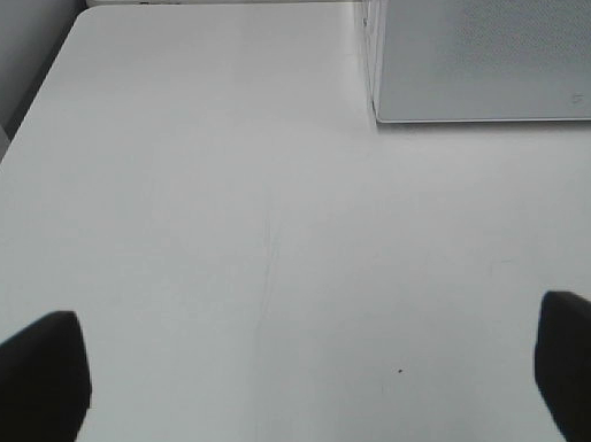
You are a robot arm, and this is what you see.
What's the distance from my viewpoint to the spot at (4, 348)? 4.0 inches
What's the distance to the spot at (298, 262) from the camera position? 17.6 inches
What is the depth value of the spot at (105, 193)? 19.9 inches
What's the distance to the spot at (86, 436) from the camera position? 14.6 inches
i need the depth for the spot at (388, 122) 20.6 inches
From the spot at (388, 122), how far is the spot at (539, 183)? 5.6 inches
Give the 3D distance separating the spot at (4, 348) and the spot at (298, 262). 13.8 inches
